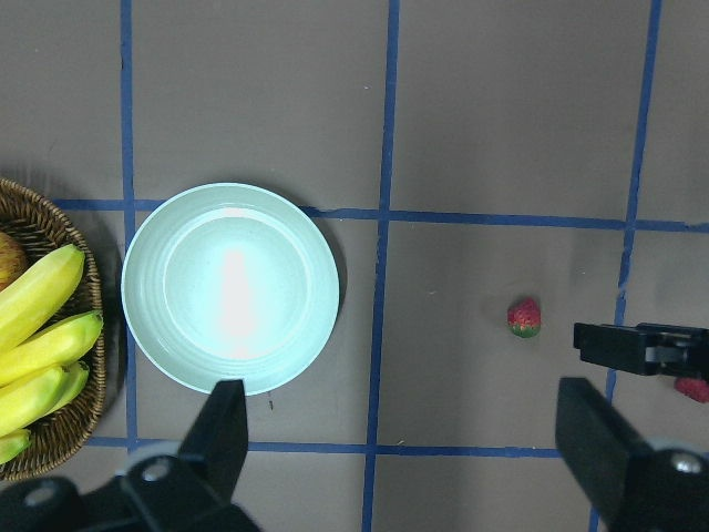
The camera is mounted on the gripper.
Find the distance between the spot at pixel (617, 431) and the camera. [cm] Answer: 11.2
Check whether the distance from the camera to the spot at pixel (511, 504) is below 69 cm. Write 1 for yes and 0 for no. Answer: 1
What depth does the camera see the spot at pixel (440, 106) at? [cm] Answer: 47.3
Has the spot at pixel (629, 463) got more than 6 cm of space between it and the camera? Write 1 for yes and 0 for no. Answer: 1
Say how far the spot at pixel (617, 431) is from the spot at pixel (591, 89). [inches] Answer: 17.4
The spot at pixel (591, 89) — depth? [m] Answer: 0.475
